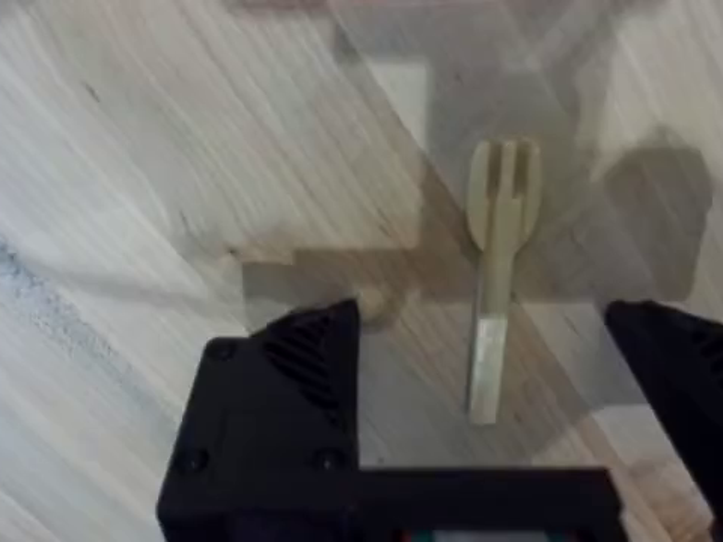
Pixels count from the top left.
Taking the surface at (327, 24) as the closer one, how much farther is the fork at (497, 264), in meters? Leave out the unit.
0.030
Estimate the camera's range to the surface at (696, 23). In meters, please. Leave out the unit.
0.171
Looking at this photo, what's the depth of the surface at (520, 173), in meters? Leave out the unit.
0.187
